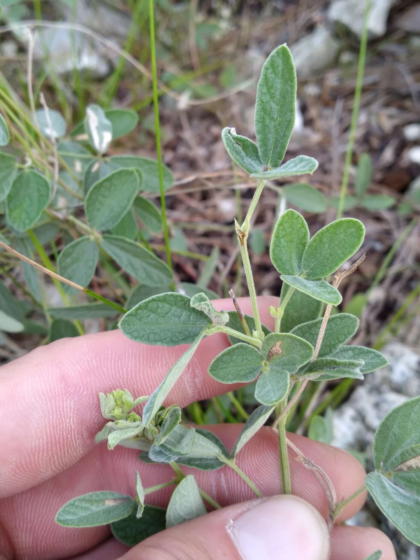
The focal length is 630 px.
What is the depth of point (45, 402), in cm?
15.1
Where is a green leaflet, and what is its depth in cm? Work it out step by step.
Position in the image: (275, 106)
Endpoints: (270, 167), (282, 44)
Span in the image = √((282 − 270)² + (167 − 44)²) = 124 px
Real span ≈ 2.3 cm
Depth = focal length × real span ÷ span in the image = 630 × 2.3 ÷ 124 = 11.7 cm
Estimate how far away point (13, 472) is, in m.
0.149
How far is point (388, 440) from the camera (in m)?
0.133
